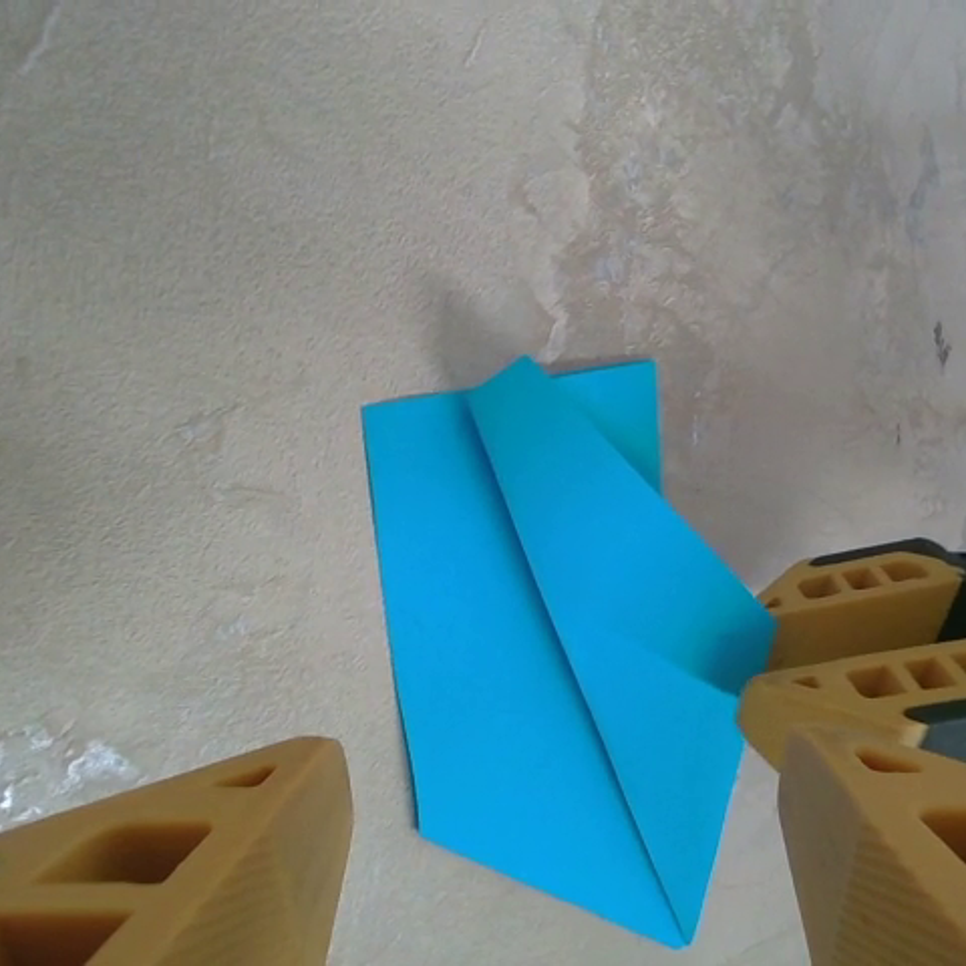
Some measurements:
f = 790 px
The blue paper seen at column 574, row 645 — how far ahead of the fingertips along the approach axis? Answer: 86 mm
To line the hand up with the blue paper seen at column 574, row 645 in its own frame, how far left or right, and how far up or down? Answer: right 4 mm / down 49 mm
